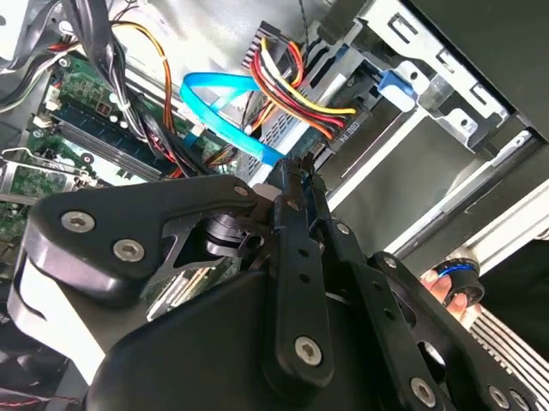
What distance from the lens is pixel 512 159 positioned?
156 millimetres

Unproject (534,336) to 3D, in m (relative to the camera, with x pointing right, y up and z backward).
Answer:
(0.449, -0.228, -0.576)

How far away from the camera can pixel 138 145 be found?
29.0cm

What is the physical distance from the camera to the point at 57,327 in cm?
6.8

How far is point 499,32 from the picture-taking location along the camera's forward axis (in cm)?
12.1

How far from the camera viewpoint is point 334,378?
6.8cm

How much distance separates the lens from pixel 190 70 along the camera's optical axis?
0.944 feet

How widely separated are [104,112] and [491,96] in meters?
0.27

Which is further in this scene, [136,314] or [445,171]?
[445,171]

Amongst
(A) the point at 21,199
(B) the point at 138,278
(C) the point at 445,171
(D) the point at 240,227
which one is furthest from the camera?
(A) the point at 21,199

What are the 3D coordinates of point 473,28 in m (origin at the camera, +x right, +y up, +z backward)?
(0.072, 0.062, -0.120)

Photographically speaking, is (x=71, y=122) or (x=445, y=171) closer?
(x=445, y=171)

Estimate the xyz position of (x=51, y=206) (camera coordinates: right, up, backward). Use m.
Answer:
(-0.046, -0.001, -0.070)

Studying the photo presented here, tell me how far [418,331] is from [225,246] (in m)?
0.06

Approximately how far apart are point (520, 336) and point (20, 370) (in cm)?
72.4

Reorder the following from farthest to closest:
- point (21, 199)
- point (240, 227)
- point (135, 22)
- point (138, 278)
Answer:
point (21, 199), point (135, 22), point (240, 227), point (138, 278)

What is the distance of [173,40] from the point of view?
0.27 m

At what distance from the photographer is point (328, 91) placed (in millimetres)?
157

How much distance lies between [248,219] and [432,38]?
0.10 m

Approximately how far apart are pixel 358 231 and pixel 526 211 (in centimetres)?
27.6

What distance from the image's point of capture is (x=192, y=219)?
3.68 inches

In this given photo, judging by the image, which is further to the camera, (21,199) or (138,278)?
(21,199)

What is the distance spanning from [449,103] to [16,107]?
0.33m
